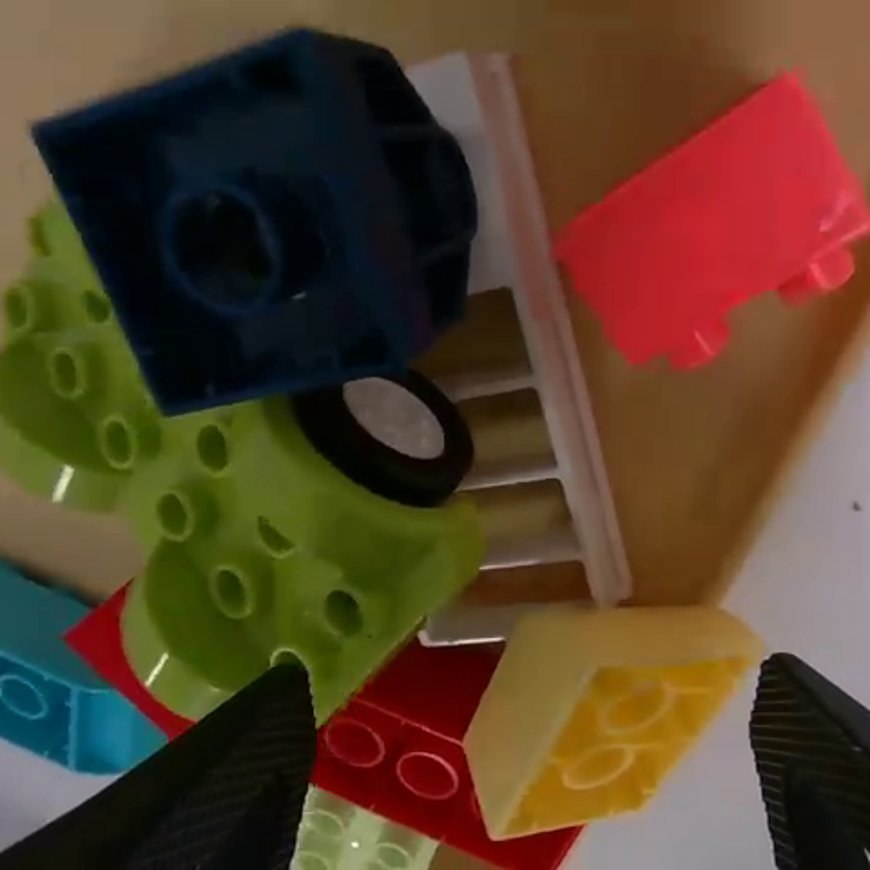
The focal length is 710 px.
Width across the tilted yellow plastic block, please. Give it in cm. Just the number.
5.0
Identify the one closer to the camera: the tilted yellow plastic block or the red studded brick.
tilted yellow plastic block
Say how far the red studded brick near x=428, y=774 is from the tilted yellow plastic block near x=608, y=727. Give it in cm. Just the number.
5.2
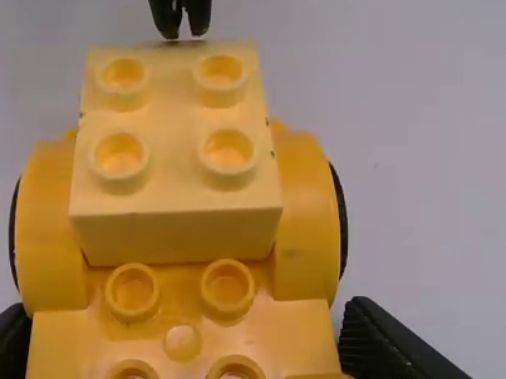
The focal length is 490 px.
Width across the pale yellow block, please. Give it in cm. Just the number.
3.3
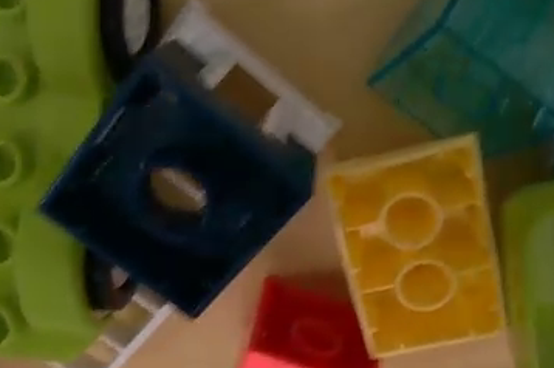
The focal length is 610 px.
Width across the small yellow two-stud block, please. Give it in cm. Just the number.
3.2
